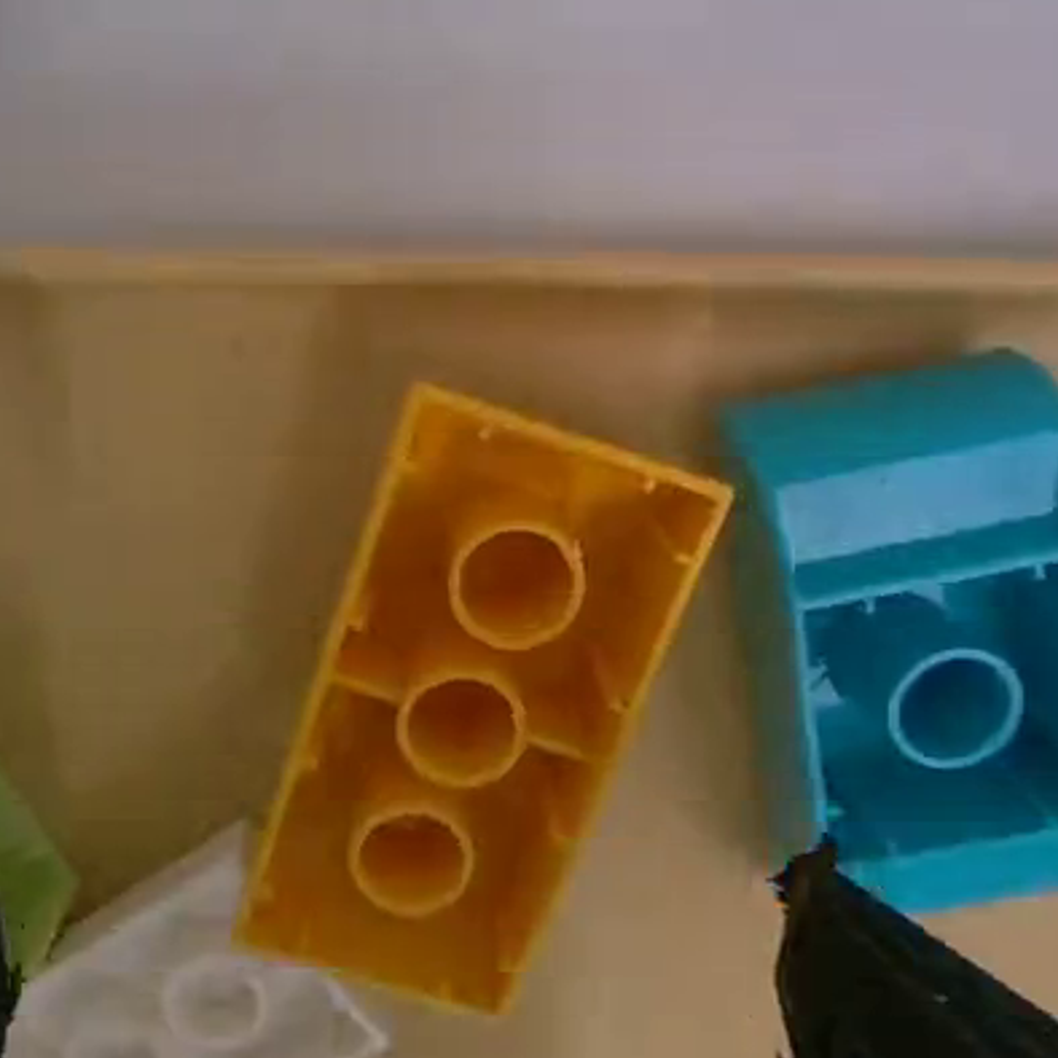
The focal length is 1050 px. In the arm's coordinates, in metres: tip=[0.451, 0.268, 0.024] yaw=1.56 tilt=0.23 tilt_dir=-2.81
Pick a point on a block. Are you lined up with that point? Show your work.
Block: pixel (530, 562)
Where the gripper would land: (408, 821)
Error right in the picture: about 0.013 m
Error up in the picture: about 0.029 m
Picture right, in the arm's axes = (cos(yaw), sin(yaw)) = (cos(1.56), sin(1.56)) = (0.011, 1.000)
Picture up, in the arm's axes = (-sin(yaw), cos(yaw)) = (-1.000, 0.011)
Move = error right * picture right + error up * picture up = 0.013 * (0.011, 1.000) + 0.029 * (-1.000, 0.011) = (-0.029, 0.013) m
Target = tip + move = (0.451, 0.268) + (-0.029, 0.013) = (0.422, 0.281) m
Length of the move = sqrt((-0.029)^2 + 0.013^2) = 0.032 m
Lined up (within 0.02 m)? 0.032 >= 0.02, so no
